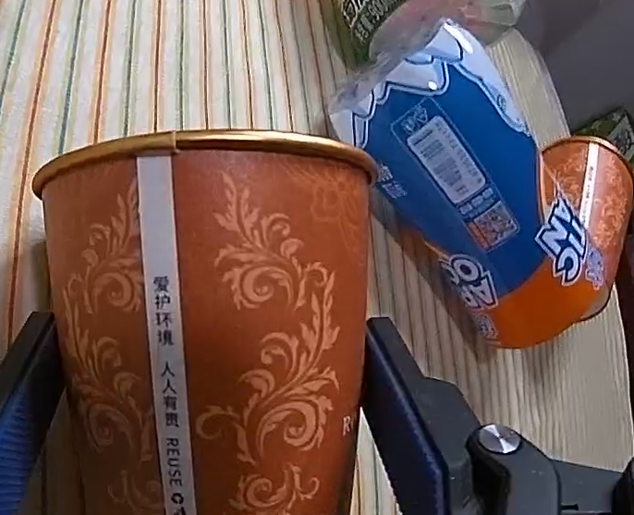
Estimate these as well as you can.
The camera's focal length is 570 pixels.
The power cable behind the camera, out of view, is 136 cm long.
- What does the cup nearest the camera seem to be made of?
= Paper or thin card
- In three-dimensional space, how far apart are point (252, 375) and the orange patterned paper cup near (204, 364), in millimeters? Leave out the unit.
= 8
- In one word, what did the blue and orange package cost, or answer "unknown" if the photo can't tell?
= Unknown
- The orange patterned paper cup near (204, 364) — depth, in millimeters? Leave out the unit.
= 85
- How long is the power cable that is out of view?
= The power cable is 136 cm long.
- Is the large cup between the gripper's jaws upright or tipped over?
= The large cup is upright.
